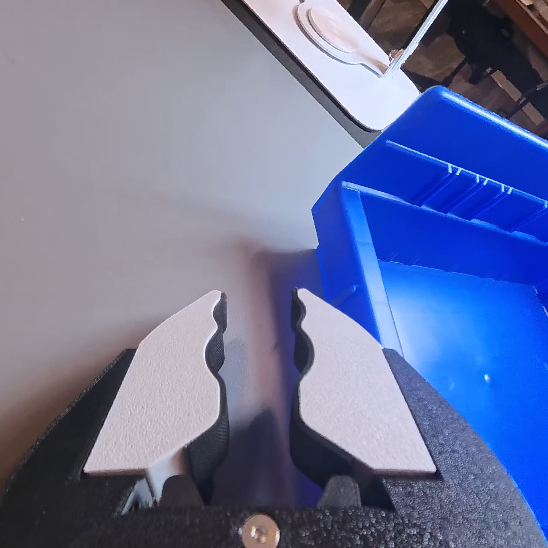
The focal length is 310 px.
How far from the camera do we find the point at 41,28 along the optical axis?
203 mm

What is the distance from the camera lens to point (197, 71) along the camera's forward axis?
0.828 ft

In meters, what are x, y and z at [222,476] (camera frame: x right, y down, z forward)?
(-0.022, 0.089, 0.125)

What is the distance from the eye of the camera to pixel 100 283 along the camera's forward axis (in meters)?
0.14

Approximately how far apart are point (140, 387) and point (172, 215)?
12.2 centimetres

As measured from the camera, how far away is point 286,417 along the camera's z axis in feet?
0.49

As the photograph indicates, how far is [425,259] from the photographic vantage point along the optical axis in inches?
9.78

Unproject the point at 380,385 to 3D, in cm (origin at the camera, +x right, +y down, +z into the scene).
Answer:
(2.7, 3.0, 7.9)

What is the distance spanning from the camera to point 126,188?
0.575 ft

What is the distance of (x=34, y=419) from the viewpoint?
0.352 feet

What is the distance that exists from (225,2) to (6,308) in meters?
0.33

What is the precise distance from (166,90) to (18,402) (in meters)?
0.21

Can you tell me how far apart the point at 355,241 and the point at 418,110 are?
0.06m

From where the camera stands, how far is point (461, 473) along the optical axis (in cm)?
5.9

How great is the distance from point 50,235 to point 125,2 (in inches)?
8.10

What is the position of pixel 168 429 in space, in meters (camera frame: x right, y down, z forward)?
(-0.024, 0.035, 0.065)

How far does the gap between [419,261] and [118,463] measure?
244 mm

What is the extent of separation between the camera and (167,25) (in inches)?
10.30
